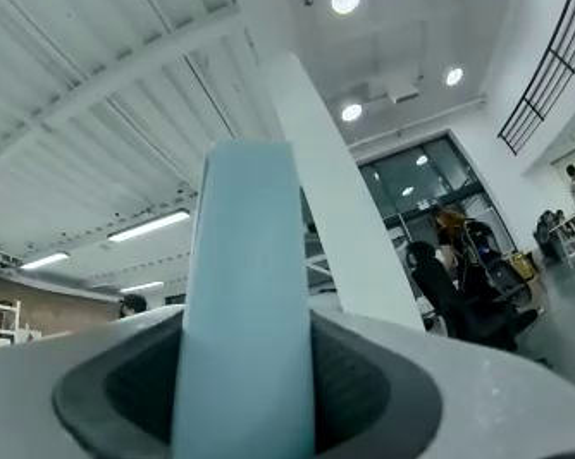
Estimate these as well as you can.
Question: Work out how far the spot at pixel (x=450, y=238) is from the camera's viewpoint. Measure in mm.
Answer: About 2291 mm

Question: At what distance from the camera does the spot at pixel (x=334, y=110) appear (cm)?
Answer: About 613.5 cm

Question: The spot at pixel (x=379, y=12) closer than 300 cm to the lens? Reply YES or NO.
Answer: NO

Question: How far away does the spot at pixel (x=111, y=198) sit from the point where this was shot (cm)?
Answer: About 275.9 cm

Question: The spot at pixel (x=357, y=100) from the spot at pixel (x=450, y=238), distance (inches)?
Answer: About 197.8 in

